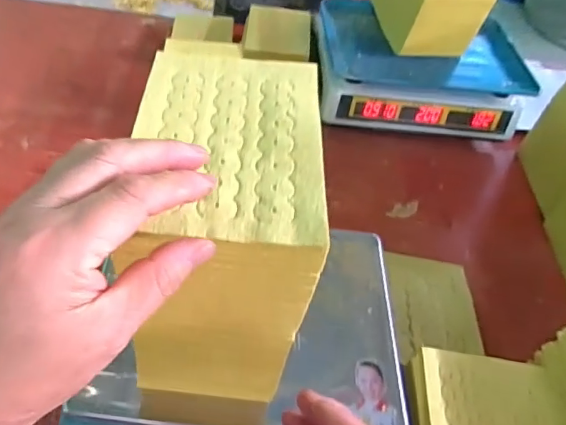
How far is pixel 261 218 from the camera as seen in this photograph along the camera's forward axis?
0.850 ft

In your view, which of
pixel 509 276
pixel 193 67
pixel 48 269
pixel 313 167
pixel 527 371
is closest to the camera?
pixel 48 269

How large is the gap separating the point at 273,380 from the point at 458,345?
299mm

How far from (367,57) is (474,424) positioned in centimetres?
55.5

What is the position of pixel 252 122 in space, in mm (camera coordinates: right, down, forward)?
(-21, -59, 308)

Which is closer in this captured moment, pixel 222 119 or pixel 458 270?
pixel 222 119

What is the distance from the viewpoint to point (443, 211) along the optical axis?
2.437 feet

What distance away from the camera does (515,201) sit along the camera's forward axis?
2.559 ft

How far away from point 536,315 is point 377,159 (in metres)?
0.308

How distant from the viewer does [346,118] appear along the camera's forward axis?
0.792 meters

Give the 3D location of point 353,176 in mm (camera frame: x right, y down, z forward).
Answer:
(106, -58, 781)

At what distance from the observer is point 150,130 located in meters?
0.291

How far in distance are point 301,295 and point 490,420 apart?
0.267 m

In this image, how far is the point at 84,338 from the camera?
0.187 metres

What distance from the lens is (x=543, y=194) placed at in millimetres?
764

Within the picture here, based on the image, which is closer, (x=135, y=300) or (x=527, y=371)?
(x=135, y=300)

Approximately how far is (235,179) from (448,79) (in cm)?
64.8

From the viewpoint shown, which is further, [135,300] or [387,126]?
[387,126]

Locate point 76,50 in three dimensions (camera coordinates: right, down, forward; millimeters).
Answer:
(-384, -300, 834)

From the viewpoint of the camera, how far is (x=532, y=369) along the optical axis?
49.6cm

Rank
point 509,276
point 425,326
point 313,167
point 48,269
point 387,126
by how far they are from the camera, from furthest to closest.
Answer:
point 387,126, point 509,276, point 425,326, point 313,167, point 48,269

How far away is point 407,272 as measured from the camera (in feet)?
2.142

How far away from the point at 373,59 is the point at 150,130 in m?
0.584
